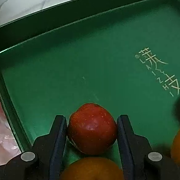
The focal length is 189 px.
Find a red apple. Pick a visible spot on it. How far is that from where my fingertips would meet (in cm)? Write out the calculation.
Where the fingertips would meet: at (89, 121), depth ≈ 13.1 cm
Red apple: at (92, 129), depth ≈ 10.8 cm
Forward = object depth - fingertip depth = 10.8 - 13.1 = -2.3 cm
Right of the fingertips ≈ 0.2 cm
Down from the fingertips ≈ -0.1 cm
Total distance = √(forward² + right² + down²) = √((-2.3)² + 0.2² + (-0.1)²) = 2.3 cm
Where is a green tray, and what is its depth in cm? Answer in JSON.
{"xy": [150, 0], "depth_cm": 25.8}
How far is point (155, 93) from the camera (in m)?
0.17
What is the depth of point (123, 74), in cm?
17.9
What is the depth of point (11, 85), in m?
0.16
